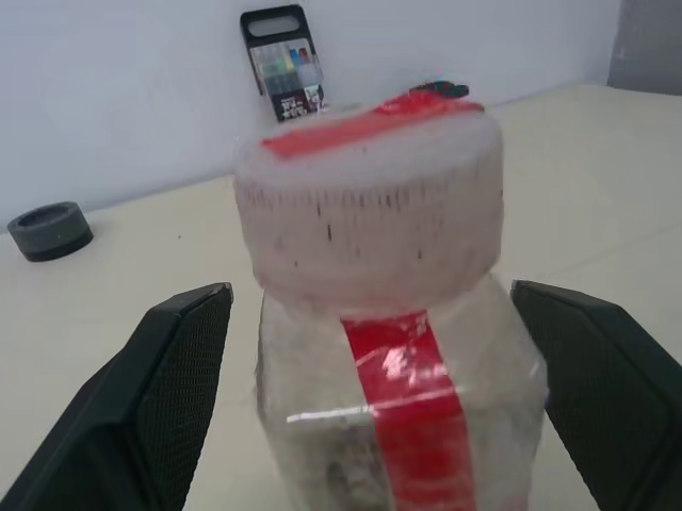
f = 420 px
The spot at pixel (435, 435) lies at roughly 2.7 in from the camera.
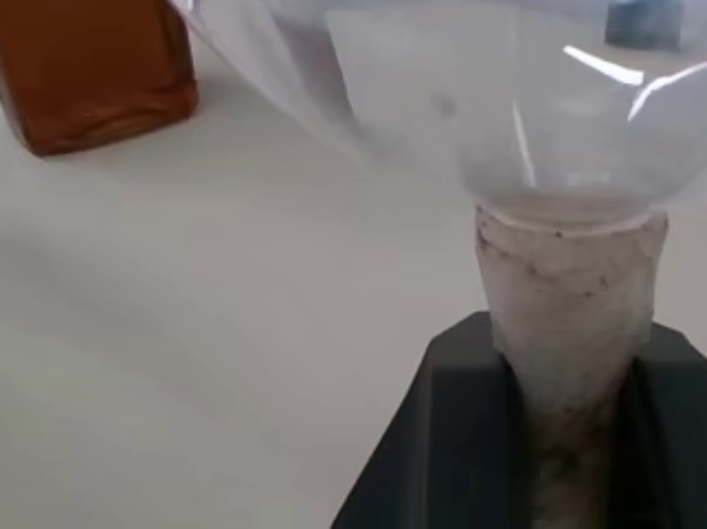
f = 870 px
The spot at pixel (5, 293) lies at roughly 8.6 in from the camera.
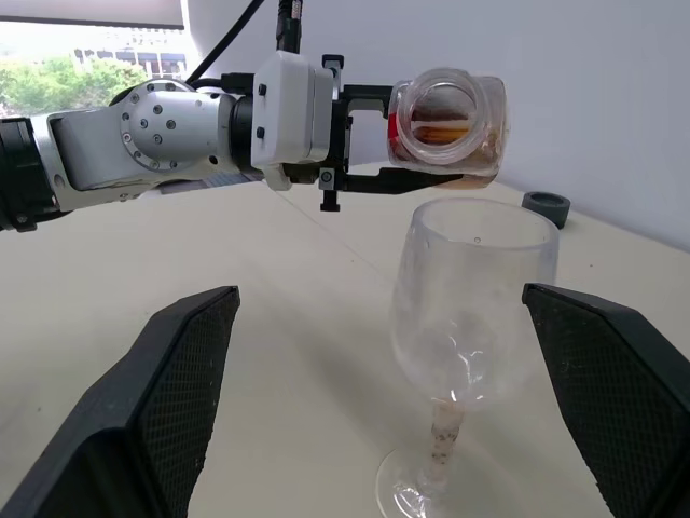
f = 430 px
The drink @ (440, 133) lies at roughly 7.8 in from the camera.
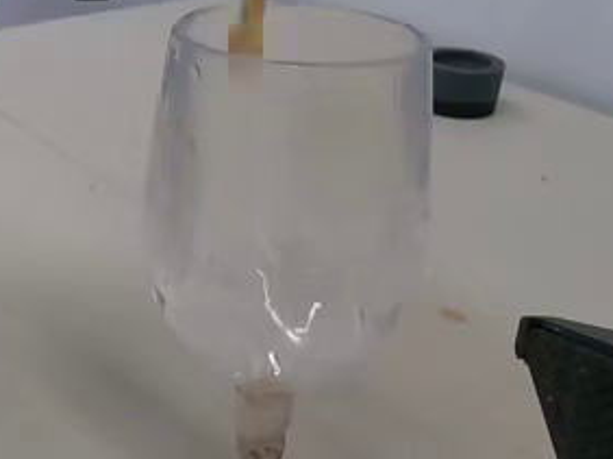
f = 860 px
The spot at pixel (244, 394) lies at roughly 9.4 in from the camera.
